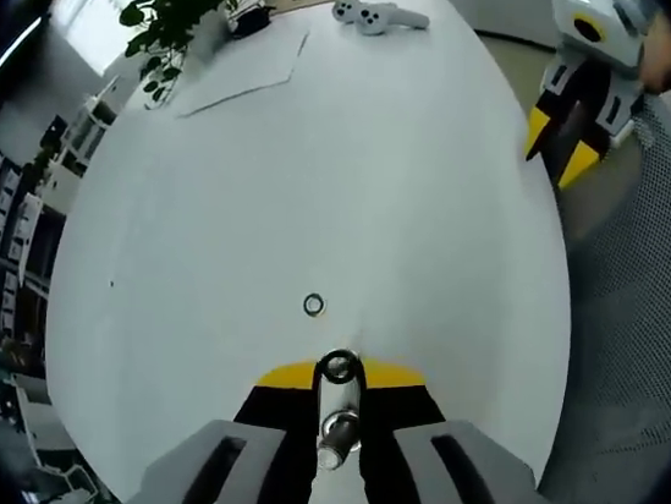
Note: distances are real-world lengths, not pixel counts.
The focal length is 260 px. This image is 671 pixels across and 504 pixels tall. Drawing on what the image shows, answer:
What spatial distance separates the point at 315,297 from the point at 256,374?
0.092 metres

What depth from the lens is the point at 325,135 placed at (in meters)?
0.272

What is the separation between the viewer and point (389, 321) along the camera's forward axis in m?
0.195

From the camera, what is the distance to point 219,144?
1.052 feet

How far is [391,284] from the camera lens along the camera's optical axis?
0.669 ft

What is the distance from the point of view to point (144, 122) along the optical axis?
18.57 inches

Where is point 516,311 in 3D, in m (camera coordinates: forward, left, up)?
(0.169, -0.148, -0.049)

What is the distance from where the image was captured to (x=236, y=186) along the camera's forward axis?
0.925 ft

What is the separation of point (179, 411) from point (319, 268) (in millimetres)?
235

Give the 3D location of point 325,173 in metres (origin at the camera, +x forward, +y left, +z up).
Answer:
(0.254, 0.010, 0.080)

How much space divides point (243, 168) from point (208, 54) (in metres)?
0.554

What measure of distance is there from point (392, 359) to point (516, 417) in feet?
0.414

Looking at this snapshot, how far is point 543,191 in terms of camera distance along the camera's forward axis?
0.617 ft

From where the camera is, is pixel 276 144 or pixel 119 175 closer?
pixel 276 144

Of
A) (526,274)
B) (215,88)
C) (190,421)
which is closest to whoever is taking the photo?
(526,274)

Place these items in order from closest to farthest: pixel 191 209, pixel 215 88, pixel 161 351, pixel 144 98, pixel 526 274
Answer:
pixel 526 274 < pixel 161 351 < pixel 191 209 < pixel 215 88 < pixel 144 98

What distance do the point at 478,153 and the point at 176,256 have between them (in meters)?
0.362

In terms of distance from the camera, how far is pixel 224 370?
21.6 cm

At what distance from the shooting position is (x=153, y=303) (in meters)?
0.265

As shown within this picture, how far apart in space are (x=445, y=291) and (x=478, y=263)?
38mm

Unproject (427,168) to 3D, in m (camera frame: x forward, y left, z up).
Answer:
(0.227, -0.088, 0.080)

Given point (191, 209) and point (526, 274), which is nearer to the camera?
point (526, 274)

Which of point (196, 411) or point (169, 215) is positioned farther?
point (169, 215)
